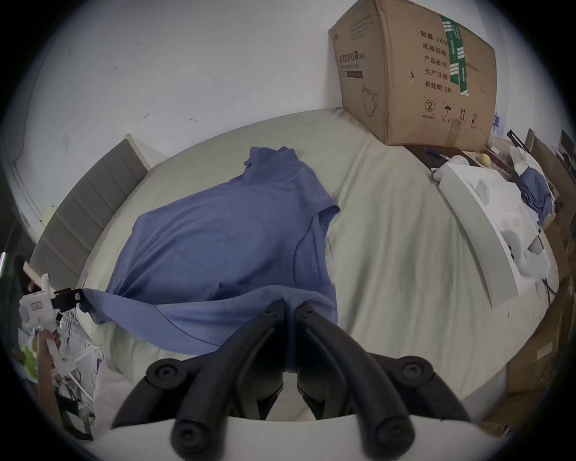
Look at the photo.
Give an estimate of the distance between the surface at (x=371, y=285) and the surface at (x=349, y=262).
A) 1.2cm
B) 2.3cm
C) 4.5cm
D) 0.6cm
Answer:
C)
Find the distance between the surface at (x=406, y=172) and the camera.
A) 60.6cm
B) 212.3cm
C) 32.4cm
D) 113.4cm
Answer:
C)
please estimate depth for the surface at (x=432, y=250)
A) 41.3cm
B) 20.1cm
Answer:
B)
